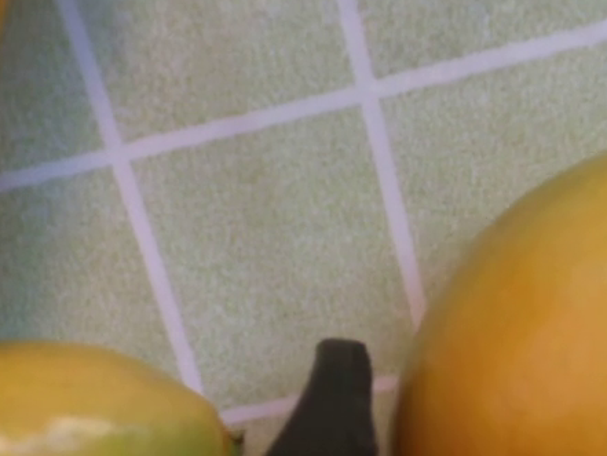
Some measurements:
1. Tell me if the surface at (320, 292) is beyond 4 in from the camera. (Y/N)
Y
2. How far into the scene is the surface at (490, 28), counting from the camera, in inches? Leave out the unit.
4.9
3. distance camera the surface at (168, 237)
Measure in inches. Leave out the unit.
5.3
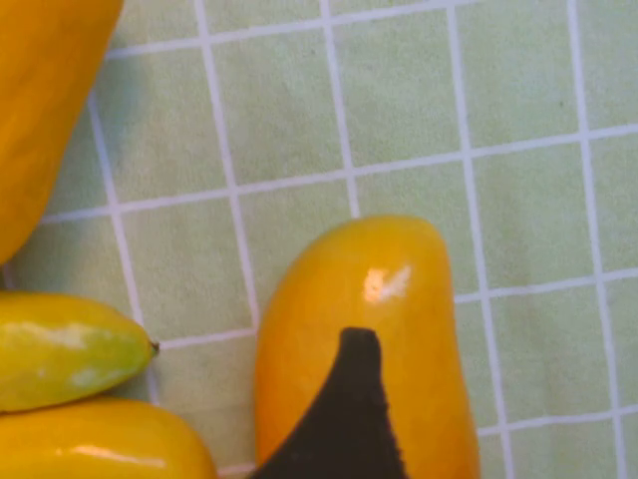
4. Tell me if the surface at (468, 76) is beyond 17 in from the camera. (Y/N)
N
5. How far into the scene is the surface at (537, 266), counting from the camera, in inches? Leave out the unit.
8.3
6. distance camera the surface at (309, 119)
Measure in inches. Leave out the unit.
8.0
